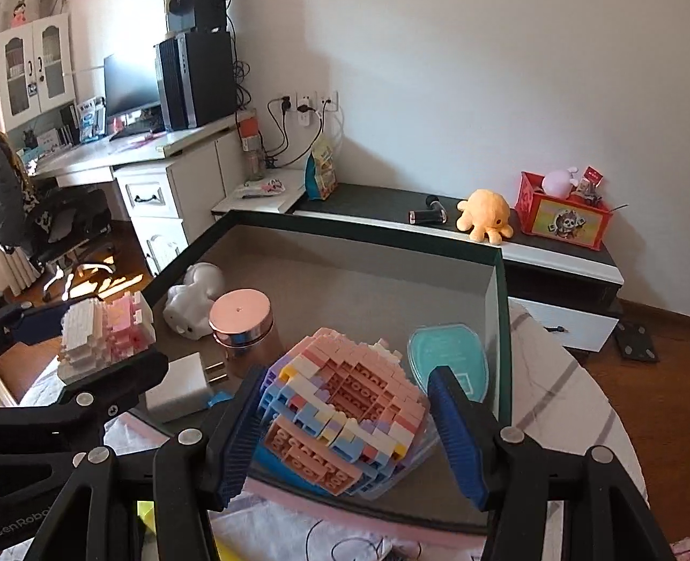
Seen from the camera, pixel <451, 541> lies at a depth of 12.3cm.
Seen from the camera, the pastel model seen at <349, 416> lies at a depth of 9.3cm.
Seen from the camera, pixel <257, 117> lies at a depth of 125.3cm.
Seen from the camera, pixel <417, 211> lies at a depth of 104.7cm.
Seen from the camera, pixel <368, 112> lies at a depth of 114.8cm.
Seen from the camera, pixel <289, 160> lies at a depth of 133.1cm.
